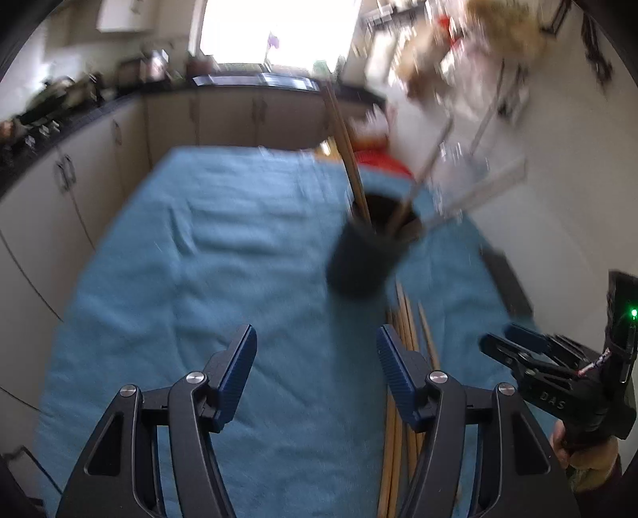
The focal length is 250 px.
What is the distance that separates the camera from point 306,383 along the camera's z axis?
0.650 feet

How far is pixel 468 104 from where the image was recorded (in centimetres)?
49.7

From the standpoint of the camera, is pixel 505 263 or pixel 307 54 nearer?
pixel 505 263

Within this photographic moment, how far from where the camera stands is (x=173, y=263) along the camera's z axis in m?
0.251

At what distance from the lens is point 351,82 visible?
1432mm

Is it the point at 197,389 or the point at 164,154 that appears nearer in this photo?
the point at 197,389

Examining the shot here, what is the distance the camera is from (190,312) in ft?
0.711

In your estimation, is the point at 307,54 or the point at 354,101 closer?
the point at 354,101

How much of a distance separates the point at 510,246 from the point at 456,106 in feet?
1.756

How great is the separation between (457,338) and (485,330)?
0.206 feet

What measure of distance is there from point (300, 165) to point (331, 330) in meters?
0.370

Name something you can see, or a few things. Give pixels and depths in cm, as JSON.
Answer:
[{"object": "blue towel", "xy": [199, 279], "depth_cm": 24.6}, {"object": "dark cup", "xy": [369, 251], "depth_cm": 21.9}]

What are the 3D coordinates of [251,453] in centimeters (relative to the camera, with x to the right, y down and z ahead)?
(-5.1, 14.7, 14.4)

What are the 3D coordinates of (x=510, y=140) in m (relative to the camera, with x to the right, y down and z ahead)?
(0.526, -0.338, 0.443)

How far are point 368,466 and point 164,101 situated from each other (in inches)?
65.67

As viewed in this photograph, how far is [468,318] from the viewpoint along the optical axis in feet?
0.956

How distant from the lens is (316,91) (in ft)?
3.610

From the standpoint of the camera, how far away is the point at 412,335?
0.250 m
